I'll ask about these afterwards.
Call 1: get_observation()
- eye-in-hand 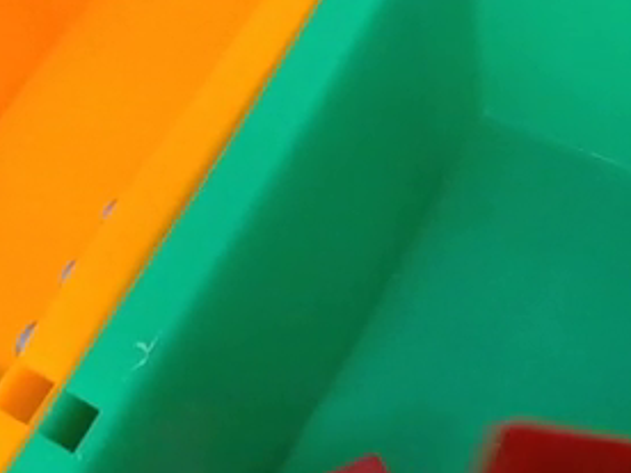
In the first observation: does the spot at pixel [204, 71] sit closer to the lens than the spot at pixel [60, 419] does No.
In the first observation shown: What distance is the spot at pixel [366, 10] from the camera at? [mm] Somewhere near 148 millimeters.
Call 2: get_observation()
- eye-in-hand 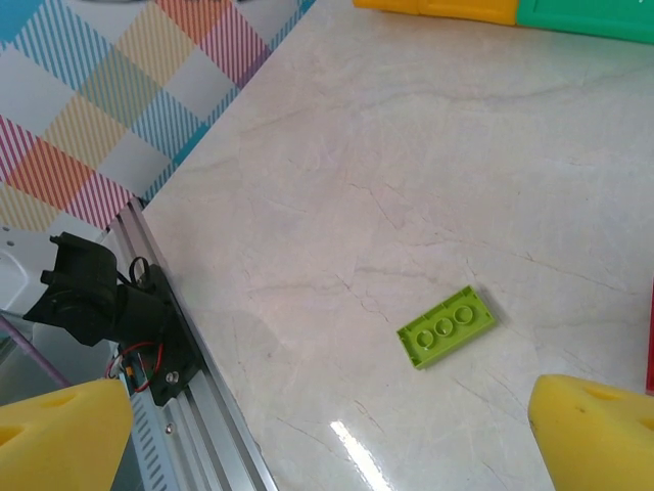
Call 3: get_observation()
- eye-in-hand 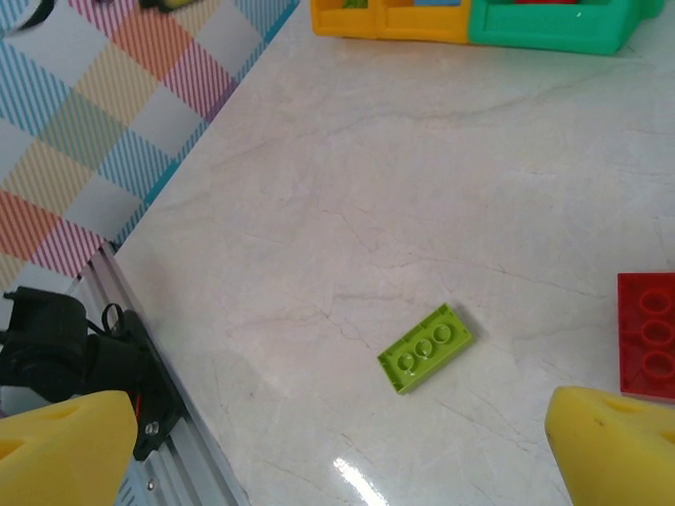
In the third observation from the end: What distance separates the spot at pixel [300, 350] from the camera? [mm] Looks like 176 millimeters.
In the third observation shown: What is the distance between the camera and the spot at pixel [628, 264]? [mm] 246 millimeters or so.
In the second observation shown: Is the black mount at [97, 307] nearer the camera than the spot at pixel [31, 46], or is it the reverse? Closer: the black mount at [97, 307]
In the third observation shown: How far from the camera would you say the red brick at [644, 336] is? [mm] Close to 208 millimeters.
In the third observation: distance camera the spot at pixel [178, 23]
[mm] I'd say 628 millimeters.
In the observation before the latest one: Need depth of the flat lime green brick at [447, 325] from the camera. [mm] Its depth is about 285 millimeters.
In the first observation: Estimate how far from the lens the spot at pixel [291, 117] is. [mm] 142 millimeters from the camera.
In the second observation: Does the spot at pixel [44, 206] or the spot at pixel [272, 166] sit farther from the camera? Probably the spot at pixel [44, 206].
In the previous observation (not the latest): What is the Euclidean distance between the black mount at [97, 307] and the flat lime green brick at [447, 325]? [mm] The distance is about 322 millimeters.
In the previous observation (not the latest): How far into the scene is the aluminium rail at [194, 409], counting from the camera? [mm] The camera is 399 millimeters from the aluminium rail at [194, 409].
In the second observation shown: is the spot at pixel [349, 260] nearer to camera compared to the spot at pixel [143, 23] Yes.
